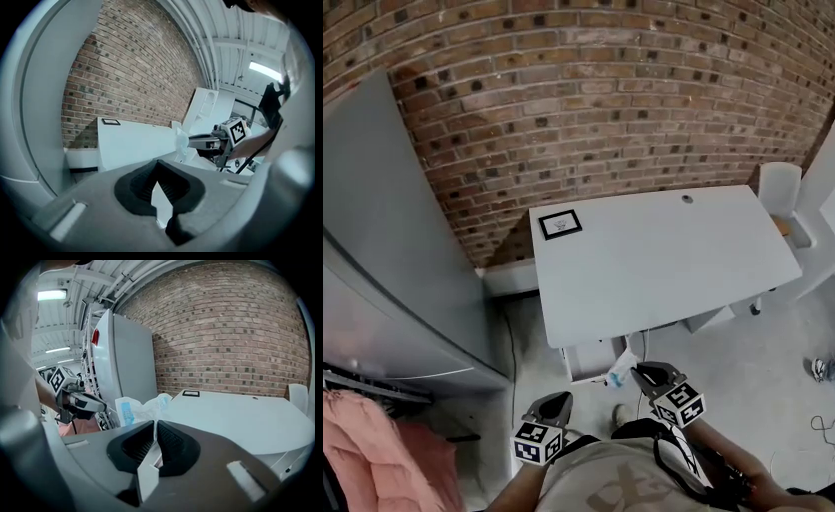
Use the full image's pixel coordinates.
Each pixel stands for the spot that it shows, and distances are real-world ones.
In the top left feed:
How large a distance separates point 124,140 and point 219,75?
3261mm

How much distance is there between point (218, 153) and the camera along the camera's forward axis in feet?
0.60

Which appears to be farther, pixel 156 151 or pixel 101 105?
pixel 101 105

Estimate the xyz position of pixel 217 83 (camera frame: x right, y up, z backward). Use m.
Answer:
(2.211, 1.509, -2.075)

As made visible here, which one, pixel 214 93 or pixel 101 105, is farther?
pixel 214 93

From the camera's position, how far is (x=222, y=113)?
8.190ft

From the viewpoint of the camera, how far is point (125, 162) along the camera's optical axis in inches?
11.93

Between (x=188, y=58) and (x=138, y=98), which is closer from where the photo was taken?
(x=138, y=98)

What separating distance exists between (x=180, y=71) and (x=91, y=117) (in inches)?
58.45

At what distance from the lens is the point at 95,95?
0.53 metres

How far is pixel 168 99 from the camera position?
1245 millimetres

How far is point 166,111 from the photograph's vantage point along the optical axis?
1.36 meters

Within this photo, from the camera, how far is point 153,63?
767 mm

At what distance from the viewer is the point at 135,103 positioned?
861mm

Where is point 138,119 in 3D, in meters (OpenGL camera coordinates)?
(-0.258, 0.075, -0.986)

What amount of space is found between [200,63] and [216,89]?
5.605 ft

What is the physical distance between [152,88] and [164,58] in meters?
0.47
